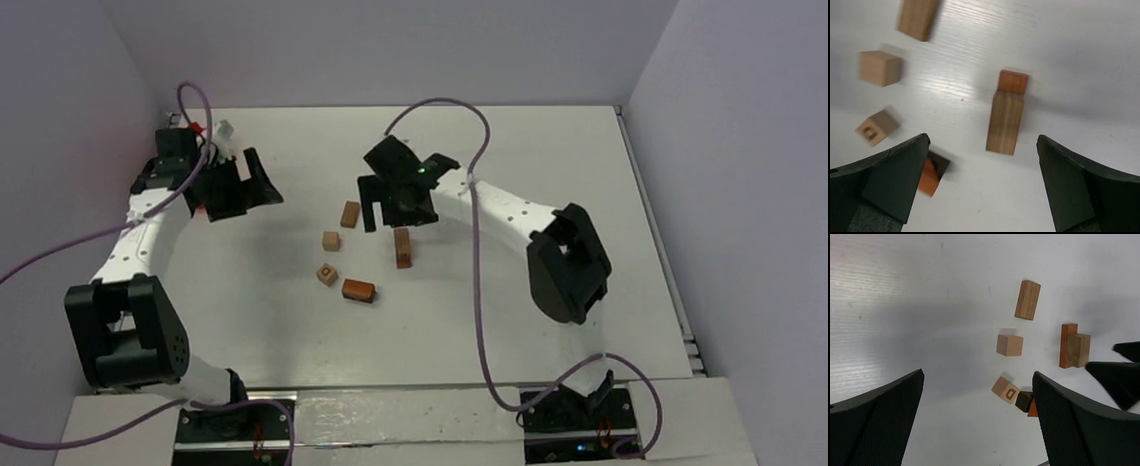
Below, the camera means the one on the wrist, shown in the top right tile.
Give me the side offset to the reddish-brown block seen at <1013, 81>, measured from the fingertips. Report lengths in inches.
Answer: 1.2 inches to the right, approximately.
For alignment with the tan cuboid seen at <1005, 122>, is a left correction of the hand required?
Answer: Nope
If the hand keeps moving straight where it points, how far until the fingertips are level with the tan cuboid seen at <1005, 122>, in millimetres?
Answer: Close to 31 millimetres.
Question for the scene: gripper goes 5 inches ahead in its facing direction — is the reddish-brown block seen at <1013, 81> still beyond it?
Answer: Nope
